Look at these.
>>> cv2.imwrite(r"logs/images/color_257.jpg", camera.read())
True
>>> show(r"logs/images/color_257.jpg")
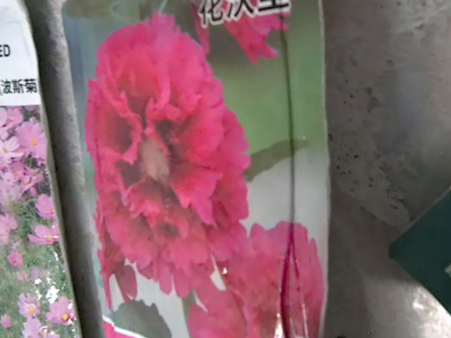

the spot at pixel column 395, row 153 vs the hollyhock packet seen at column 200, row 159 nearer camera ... spot at pixel column 395, row 153
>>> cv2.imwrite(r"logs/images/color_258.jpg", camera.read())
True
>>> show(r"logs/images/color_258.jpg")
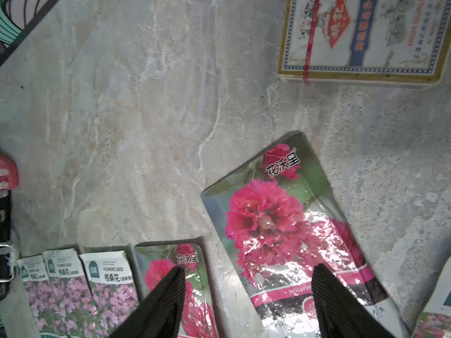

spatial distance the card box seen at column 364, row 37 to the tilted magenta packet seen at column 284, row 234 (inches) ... 5.6
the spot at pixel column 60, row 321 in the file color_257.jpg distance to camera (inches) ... 7.8
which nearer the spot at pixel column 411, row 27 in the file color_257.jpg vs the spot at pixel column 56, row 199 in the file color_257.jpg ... spot at pixel column 411, row 27 in the file color_257.jpg
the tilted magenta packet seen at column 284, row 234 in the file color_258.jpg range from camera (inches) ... 6.3
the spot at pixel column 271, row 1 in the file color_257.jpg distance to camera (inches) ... 4.0
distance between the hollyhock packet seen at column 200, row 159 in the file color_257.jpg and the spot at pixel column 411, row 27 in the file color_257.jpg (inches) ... 2.6
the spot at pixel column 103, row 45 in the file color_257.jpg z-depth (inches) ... 5.6
